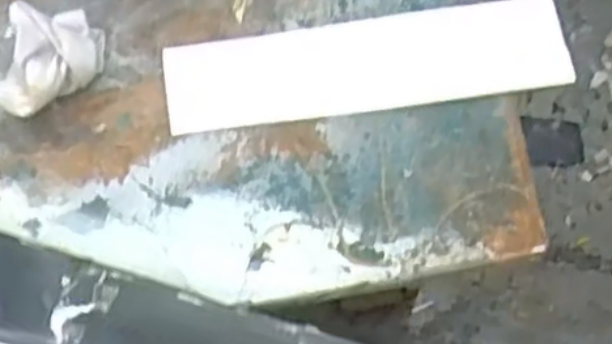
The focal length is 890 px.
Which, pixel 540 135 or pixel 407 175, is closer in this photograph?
pixel 407 175

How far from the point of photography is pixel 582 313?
1250mm

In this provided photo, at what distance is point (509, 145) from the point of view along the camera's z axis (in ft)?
1.771

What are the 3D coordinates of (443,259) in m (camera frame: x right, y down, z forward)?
(0.082, 0.052, 0.526)

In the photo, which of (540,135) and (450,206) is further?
(540,135)

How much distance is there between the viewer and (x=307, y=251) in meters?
0.531

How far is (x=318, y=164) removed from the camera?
0.543 m

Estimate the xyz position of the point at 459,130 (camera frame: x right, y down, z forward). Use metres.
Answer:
(0.095, -0.026, 0.545)

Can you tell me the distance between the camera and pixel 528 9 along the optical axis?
55.4 cm

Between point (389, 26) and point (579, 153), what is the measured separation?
31.67 inches

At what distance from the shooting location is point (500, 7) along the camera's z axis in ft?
1.824

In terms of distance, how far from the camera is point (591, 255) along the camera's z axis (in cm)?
127.0

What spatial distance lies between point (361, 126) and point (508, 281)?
2.559 ft

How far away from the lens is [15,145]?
55.9cm

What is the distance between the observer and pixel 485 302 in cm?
125.4

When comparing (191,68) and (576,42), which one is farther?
(576,42)

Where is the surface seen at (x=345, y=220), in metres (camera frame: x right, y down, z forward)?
(0.024, 0.029, 0.534)

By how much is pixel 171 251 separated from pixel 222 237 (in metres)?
0.032

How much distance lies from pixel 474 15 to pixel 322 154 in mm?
132

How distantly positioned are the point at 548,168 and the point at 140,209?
2.851ft

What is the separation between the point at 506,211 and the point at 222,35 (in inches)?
8.27
